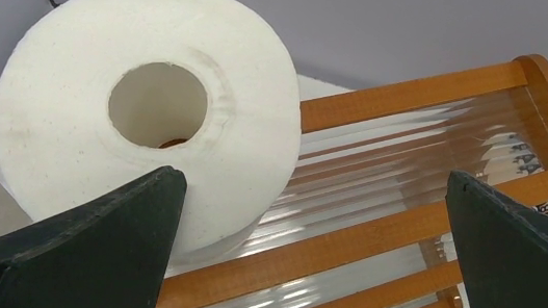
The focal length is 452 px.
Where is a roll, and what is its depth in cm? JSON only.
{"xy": [146, 122], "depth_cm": 18.7}
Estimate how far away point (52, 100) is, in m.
0.157
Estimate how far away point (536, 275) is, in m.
0.084
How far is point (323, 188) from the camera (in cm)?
30.4
